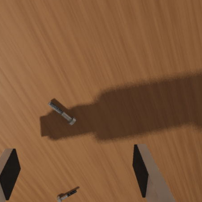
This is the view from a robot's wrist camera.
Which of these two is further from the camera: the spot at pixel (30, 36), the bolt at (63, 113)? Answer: The bolt at (63, 113) is farther.
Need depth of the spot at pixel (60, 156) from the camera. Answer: The spot at pixel (60, 156) sits about 0.171m away.
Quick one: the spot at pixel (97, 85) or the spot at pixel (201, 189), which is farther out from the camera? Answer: The spot at pixel (201, 189) is the more distant one.
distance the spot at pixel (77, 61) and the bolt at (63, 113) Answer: Around 0.044m.
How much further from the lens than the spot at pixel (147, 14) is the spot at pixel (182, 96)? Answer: The spot at pixel (182, 96) is farther by 0.042m.
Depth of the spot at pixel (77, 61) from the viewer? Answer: Roughly 0.150m from the viewpoint.
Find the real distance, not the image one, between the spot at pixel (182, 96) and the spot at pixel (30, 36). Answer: approx 0.157m
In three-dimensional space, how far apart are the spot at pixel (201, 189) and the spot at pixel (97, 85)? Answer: They're about 0.213m apart.
